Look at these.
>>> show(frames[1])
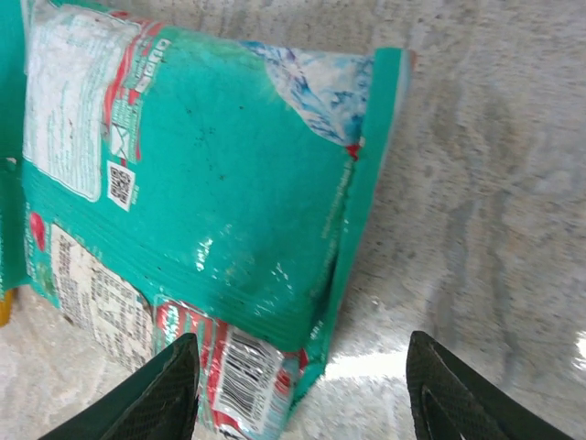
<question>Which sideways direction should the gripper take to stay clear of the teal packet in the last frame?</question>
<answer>Right</answer>
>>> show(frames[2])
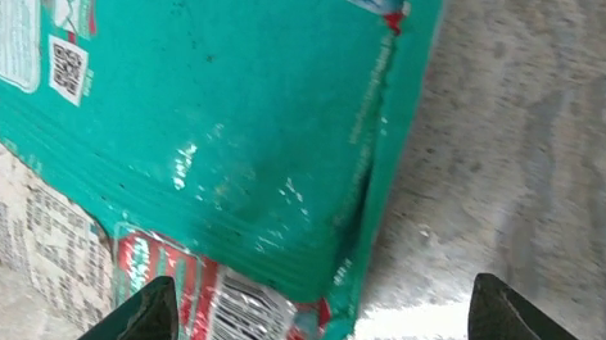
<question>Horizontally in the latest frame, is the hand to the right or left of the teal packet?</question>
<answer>Right</answer>
